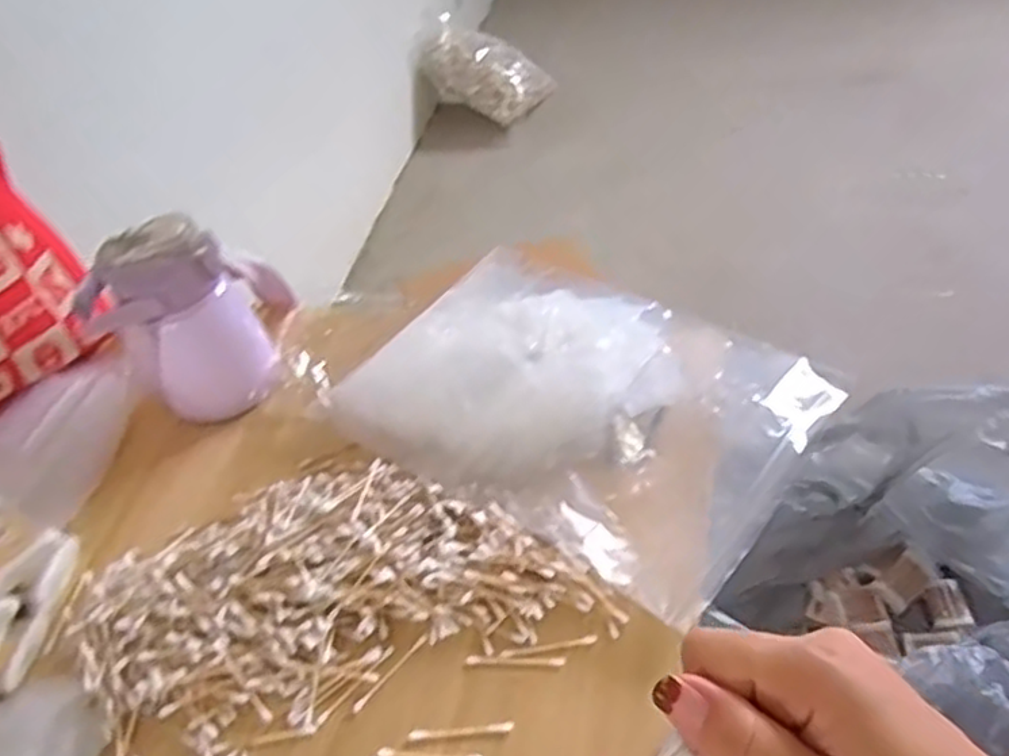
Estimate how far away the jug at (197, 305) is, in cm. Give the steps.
Endpoints: (90, 267), (276, 382)
Actual size ≈ 19.7 cm
Size in the image = √((276 - 90)² + (382 - 267)²) = 219 px
Focal length ≈ 840 px
Distance from the camera = focal length · actual size / size in the image = 840 · 19.7 / 219 = 75.6 cm
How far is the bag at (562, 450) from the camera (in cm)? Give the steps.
Endpoints: (417, 316), (767, 521)
Actual size ≈ 35.5 cm
Size in the image = √((767 - 417)² + (521 - 316)²) = 406 px
Distance from the camera = focal length · actual size / size in the image = 840 · 35.5 / 406 = 73.4 cm
